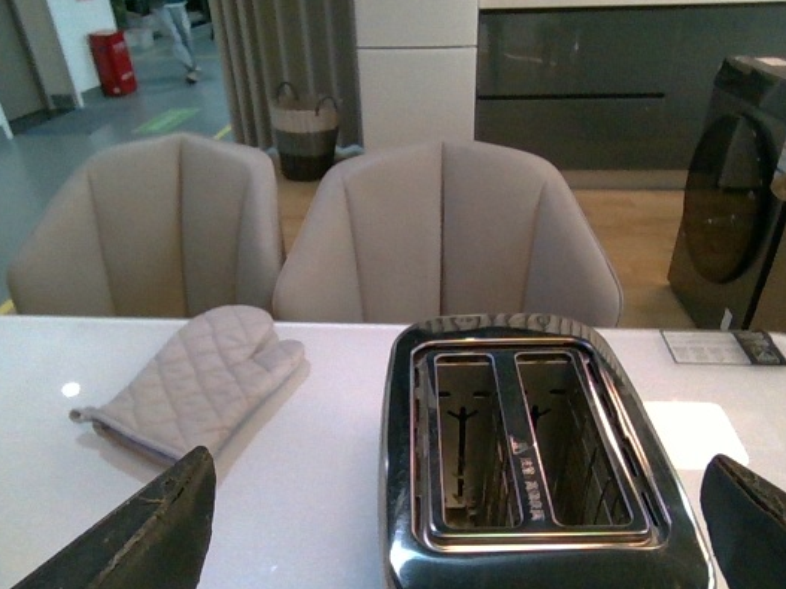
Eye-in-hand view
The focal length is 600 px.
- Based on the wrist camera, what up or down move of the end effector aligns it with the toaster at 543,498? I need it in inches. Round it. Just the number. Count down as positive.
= 6
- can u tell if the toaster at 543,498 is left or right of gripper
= right
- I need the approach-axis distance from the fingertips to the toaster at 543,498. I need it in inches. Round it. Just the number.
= 6
